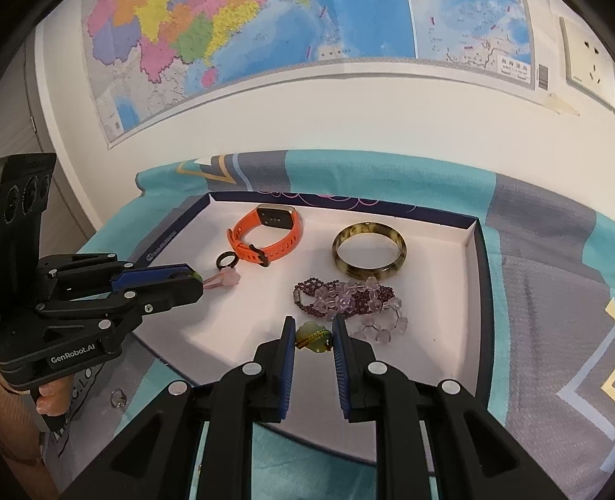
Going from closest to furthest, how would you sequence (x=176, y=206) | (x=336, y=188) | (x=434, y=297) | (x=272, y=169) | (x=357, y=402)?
(x=357, y=402) < (x=434, y=297) < (x=336, y=188) < (x=272, y=169) < (x=176, y=206)

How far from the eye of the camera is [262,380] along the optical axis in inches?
2.90

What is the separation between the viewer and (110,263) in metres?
0.13

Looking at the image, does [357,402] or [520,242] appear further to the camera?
[520,242]

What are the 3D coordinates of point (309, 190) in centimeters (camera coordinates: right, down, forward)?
(0.3, -7.7, 30.8)

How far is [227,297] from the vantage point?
0.19 metres

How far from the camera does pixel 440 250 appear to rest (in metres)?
0.18

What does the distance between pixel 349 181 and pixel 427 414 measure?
255mm

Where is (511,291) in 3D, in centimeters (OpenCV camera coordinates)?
(16.2, 3.0, 14.0)

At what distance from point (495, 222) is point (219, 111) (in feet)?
1.31

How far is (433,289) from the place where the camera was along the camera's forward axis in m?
0.16

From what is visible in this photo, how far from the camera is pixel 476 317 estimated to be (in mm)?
126

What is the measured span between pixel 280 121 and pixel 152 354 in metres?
0.30

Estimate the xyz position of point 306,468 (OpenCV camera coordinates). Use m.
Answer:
(-0.001, 0.117, 0.090)

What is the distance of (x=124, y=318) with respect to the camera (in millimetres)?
92

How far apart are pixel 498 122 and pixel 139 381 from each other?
16.25 inches

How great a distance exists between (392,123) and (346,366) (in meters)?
0.25

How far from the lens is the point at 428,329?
0.14 metres

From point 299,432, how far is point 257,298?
0.345 ft

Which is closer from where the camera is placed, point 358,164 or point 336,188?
point 358,164

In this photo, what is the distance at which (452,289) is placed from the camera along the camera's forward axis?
157 millimetres

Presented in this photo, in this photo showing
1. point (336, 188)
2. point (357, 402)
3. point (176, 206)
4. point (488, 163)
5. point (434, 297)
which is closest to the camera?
point (357, 402)
